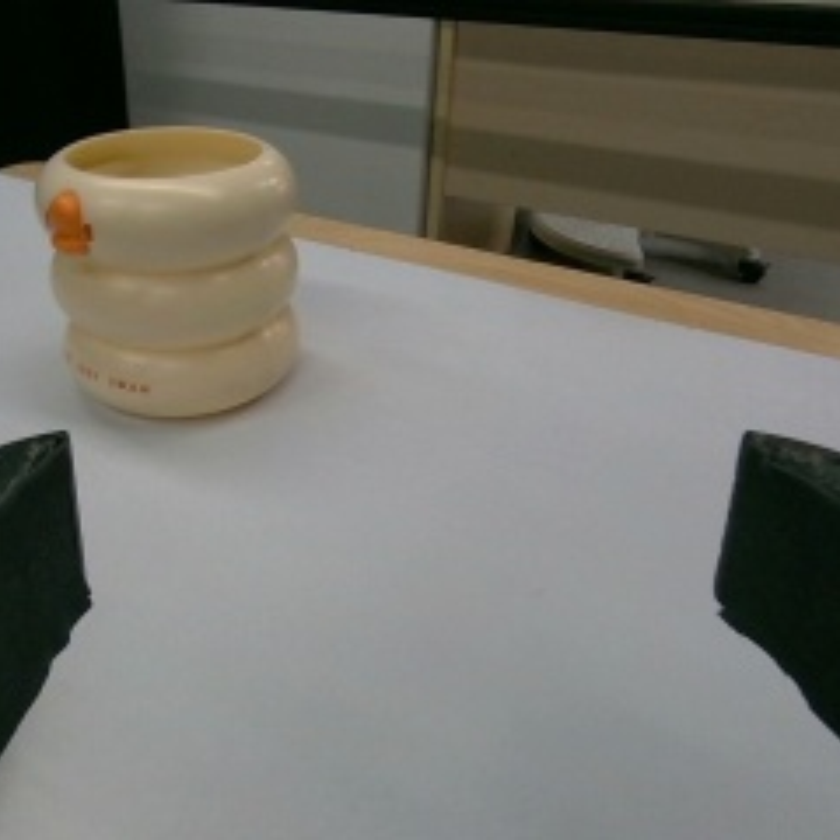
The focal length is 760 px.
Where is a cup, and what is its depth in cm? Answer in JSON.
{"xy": [169, 267], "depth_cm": 27.7}
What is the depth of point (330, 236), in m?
0.537
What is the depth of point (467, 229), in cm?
171.3
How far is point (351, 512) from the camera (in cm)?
26.9
